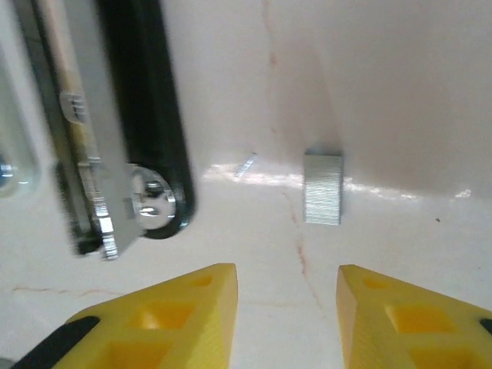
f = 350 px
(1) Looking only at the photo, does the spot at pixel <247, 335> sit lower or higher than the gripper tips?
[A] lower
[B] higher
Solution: [A] lower
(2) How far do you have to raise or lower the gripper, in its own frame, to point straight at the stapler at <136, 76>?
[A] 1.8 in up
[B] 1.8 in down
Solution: [A] 1.8 in up
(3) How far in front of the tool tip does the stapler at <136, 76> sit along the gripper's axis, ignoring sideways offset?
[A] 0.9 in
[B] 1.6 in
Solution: [B] 1.6 in
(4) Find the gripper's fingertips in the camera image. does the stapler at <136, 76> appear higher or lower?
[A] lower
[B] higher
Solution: [B] higher
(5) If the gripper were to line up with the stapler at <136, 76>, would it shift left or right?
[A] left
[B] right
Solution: [A] left
